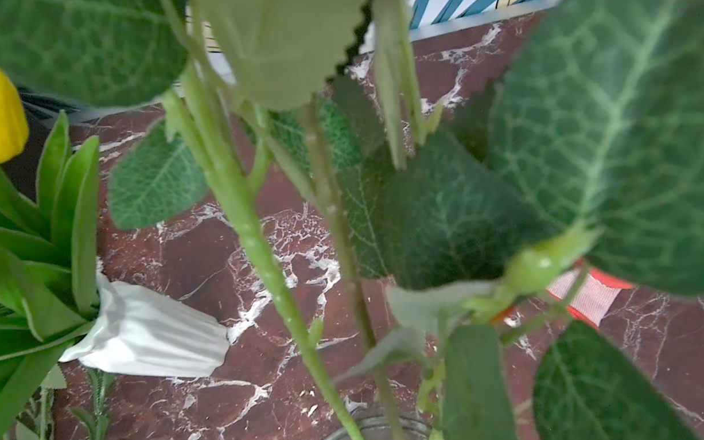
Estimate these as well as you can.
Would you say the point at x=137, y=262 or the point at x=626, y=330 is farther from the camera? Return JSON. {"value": "point at x=137, y=262"}
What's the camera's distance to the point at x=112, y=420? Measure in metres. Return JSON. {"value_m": 0.385}
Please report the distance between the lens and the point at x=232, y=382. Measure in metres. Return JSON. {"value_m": 0.388}
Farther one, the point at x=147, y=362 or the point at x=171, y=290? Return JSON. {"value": "point at x=171, y=290"}
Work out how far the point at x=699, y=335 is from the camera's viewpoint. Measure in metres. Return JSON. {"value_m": 0.366}
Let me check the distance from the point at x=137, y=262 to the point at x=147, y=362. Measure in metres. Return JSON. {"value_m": 0.203}
